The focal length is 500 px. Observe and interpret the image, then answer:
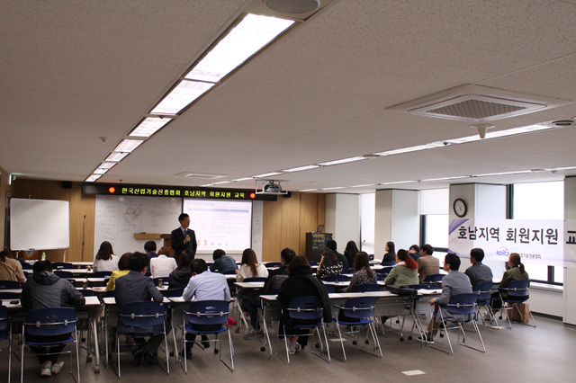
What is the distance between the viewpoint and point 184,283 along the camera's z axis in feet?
24.1

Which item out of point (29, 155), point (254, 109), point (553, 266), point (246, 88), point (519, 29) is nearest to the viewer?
point (519, 29)

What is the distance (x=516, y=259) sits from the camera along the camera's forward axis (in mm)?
9727

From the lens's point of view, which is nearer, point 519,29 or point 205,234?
point 519,29

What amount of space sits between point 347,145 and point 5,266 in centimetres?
575

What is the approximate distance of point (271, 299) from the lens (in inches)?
263

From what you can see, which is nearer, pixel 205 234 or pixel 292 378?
pixel 292 378

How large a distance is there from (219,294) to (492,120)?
3.85 meters

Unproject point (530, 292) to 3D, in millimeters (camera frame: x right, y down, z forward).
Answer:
(5237, 2186, 10812)

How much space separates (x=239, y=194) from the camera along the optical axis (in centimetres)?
1652

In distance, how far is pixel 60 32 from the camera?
269 cm

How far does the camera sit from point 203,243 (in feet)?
53.5

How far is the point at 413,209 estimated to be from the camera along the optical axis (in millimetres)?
15086

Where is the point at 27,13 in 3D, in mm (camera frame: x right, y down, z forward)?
(-1266, -864, 2434)

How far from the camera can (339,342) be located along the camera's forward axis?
765 cm

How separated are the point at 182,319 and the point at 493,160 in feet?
17.1

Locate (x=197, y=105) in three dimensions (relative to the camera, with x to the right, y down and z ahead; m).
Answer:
(-0.81, -0.77, 4.46)

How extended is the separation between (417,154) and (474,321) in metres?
2.90

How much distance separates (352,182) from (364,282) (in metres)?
5.28

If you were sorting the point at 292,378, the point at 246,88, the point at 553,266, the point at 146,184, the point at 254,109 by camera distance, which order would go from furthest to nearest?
the point at 146,184, the point at 553,266, the point at 292,378, the point at 254,109, the point at 246,88

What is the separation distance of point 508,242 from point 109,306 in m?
8.49

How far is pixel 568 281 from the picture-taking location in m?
9.66

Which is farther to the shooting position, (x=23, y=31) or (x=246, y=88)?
(x=246, y=88)
